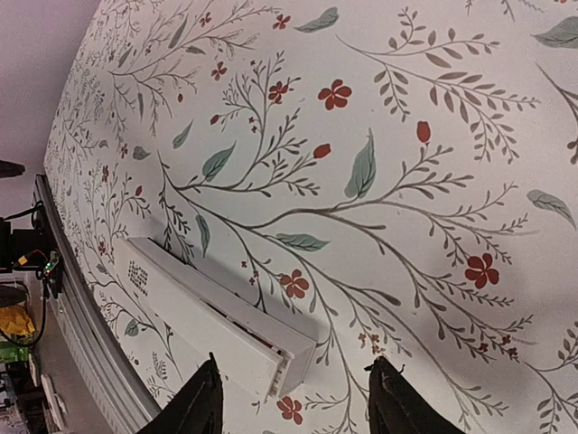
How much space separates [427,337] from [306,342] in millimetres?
56

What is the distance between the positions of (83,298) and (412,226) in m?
0.378

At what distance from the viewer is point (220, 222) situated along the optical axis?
18.1cm

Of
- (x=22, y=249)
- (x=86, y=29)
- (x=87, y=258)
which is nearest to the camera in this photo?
(x=87, y=258)

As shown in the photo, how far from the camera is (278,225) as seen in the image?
0.158 meters

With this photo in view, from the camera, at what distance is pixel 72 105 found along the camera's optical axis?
38.6 cm

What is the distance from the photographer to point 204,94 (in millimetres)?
196

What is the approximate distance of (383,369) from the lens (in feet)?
0.267

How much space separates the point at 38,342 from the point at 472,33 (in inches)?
34.45

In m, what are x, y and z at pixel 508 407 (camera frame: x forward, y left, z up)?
(0.091, -0.093, -0.082)

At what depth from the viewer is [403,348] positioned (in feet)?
0.392

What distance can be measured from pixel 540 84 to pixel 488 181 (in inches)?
1.97

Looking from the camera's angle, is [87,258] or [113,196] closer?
[113,196]

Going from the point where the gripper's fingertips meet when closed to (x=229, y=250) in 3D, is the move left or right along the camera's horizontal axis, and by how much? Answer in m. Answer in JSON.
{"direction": "left", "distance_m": 0.037}

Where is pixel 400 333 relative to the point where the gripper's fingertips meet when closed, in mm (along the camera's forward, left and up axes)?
(28, -46, 1)

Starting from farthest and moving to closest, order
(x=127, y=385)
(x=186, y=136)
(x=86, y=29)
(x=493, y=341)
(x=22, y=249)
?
(x=86, y=29) → (x=22, y=249) → (x=127, y=385) → (x=186, y=136) → (x=493, y=341)

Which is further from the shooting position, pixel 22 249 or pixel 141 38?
pixel 22 249

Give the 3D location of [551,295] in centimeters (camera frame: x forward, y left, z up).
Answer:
(8.7, -10.1, -3.1)

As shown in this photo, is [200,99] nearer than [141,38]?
Yes

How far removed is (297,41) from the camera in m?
0.157

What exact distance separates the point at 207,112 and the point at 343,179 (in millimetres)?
109

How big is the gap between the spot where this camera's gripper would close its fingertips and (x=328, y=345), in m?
0.050

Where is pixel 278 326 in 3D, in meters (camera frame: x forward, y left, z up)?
(0.145, 0.006, -0.055)

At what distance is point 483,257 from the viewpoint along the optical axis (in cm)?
10.5

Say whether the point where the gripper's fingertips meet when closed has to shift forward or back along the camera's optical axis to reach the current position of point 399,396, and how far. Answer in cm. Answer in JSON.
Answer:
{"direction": "back", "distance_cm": 2.7}

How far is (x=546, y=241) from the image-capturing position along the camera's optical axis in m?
0.090

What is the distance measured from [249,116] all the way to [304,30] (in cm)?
6.0
